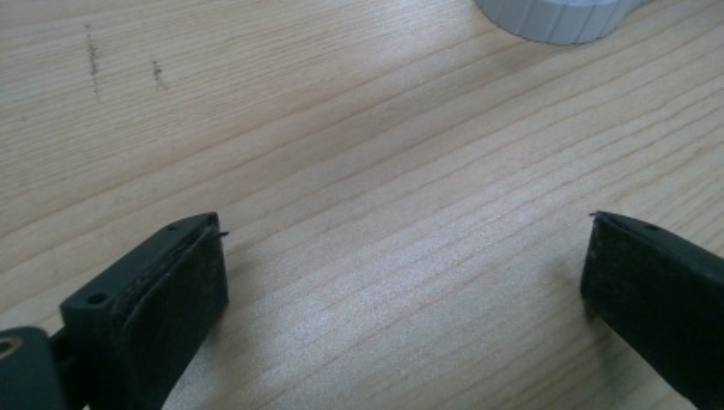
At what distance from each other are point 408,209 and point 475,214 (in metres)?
0.019

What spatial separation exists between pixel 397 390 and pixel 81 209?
0.103 metres

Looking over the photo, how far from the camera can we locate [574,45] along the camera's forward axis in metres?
0.136

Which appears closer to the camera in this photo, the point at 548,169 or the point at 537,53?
the point at 548,169

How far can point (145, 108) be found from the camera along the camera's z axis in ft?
0.410

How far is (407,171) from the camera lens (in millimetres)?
113

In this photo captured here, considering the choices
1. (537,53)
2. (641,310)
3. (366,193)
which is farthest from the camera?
(537,53)

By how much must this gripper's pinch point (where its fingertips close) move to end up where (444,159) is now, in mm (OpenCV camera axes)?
(16, -22, 1)

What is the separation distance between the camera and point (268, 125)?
0.397ft

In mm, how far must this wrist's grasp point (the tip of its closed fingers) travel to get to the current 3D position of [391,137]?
29

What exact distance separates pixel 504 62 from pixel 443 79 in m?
0.024

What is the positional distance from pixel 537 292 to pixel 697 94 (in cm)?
9.5

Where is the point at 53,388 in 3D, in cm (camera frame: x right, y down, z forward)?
(-3.8, 2.3, 4.6)

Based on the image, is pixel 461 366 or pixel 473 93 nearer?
pixel 461 366

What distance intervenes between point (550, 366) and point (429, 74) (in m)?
0.097

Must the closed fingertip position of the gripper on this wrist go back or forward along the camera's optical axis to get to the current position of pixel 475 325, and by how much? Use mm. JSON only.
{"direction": "back", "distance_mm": 21}

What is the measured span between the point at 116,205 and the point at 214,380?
59 mm

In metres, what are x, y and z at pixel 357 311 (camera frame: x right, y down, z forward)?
(-0.001, 0.027, 0.095)

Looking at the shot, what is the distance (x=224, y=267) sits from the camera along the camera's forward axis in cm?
9.1

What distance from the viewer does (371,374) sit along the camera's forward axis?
0.088 metres

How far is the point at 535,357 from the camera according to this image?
0.292ft

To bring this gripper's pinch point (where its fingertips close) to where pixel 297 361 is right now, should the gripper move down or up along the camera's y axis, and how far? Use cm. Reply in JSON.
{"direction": "down", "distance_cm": 3.0}

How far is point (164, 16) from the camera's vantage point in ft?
0.478

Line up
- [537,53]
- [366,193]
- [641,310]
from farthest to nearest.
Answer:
[537,53] > [366,193] > [641,310]

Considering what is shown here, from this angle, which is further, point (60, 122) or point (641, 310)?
point (60, 122)

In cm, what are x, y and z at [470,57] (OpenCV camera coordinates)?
(3.9, -5.4, 13.4)

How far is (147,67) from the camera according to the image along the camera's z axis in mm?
133
